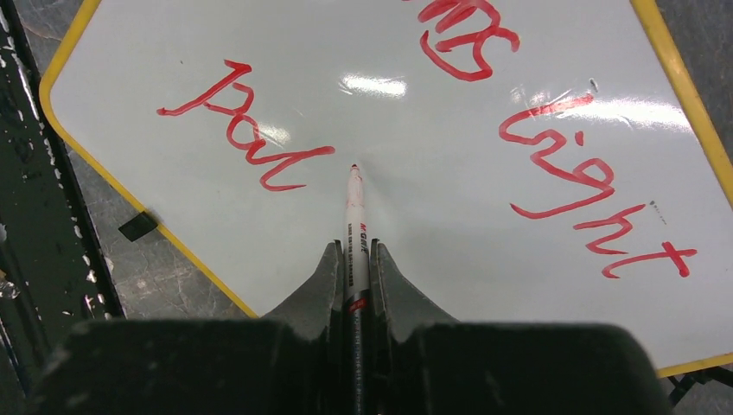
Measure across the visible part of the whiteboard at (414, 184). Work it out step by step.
Actual span ≈ 32.4 cm
Edge pixels: (113, 184), (718, 184)
Apparent span = 718 - 113 = 605 px
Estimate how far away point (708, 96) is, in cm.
43.9
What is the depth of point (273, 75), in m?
0.181
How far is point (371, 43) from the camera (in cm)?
16.3
